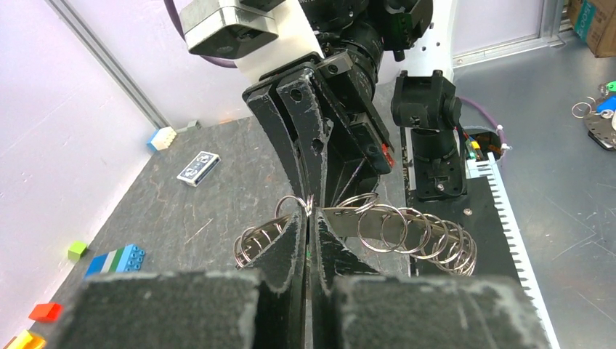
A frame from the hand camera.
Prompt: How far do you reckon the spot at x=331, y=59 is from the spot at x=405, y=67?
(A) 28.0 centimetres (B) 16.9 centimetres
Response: (A) 28.0 centimetres

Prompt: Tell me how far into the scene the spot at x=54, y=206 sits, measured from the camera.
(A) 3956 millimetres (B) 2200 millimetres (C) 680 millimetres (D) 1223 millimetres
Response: (C) 680 millimetres

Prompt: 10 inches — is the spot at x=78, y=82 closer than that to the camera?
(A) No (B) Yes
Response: (A) No

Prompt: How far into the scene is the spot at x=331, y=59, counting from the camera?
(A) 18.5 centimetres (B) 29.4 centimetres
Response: (A) 18.5 centimetres

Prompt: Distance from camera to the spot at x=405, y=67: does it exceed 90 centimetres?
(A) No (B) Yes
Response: (A) No

